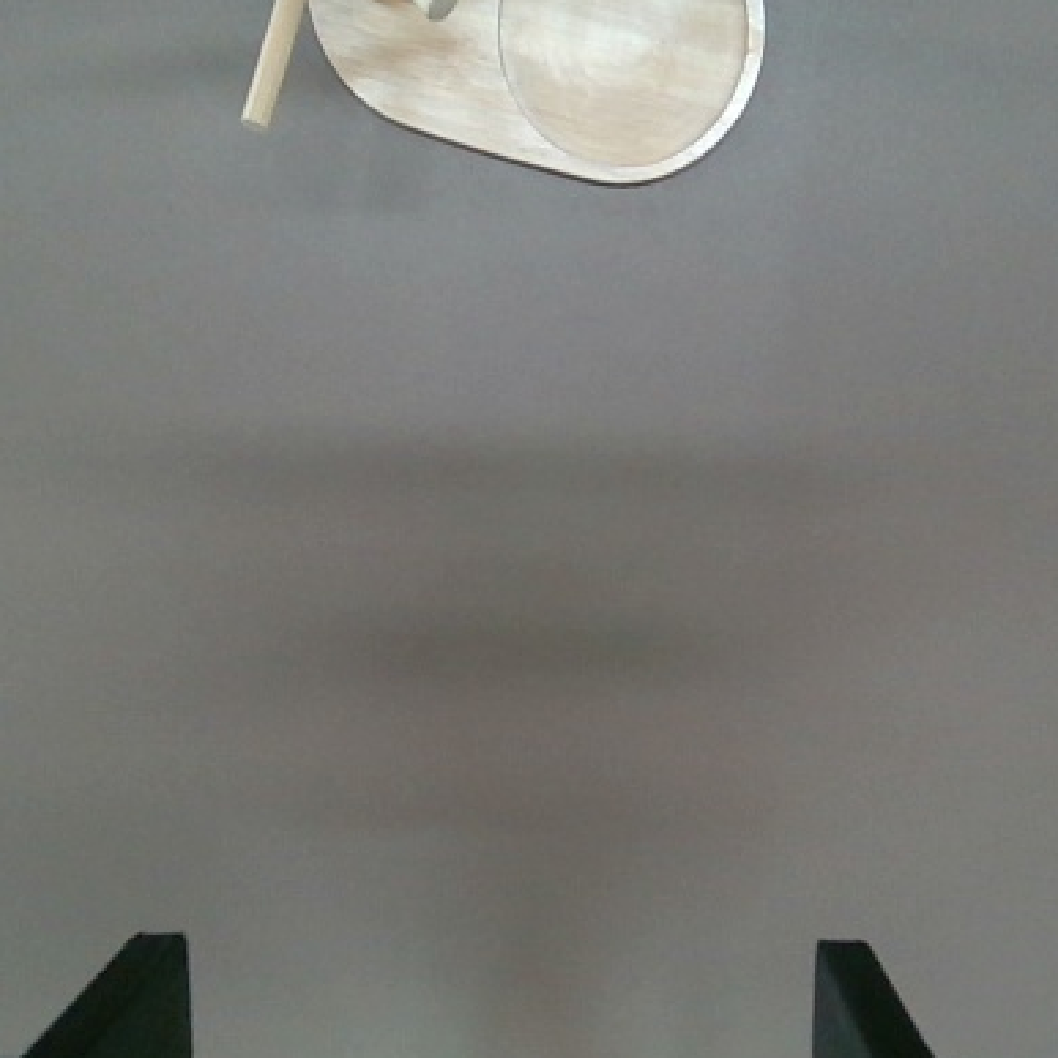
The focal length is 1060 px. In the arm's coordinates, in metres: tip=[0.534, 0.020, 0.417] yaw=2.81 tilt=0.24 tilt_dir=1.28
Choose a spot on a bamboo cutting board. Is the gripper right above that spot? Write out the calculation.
Bamboo cutting board: pixel (594, 56)
Going straight down, the gripper lands at: (543, 420)
Error right in the picture ~ 0.031 m
Error up in the picture ~ 0.175 m
Picture right, in the arm's axes = (cos(yaw), sin(yaw)) = (cos(2.81), sin(2.81)) = (-0.946, 0.326)
Picture up, in the arm's axes = (-sin(yaw), cos(yaw)) = (-0.326, -0.946)
Move = error right * picture right + error up * picture up = 0.031 * (-0.946, 0.326) + 0.175 * (-0.326, -0.946) = (-0.086, -0.155) m
New position = tip + move = (0.534, 0.020) + (-0.086, -0.155) = (0.448, -0.135) m
Distance to move = sqrt((-0.086)**2 + (-0.155)**2) = 0.177 m
Lined up (within 0.02 m)? 0.177 >= 0.02, so no
